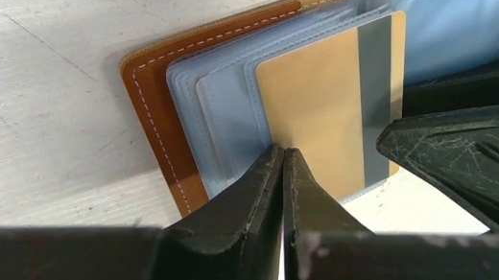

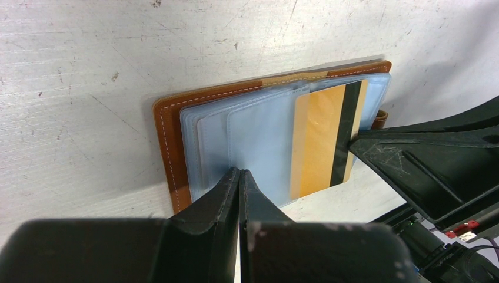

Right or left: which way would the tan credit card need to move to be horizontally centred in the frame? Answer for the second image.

left

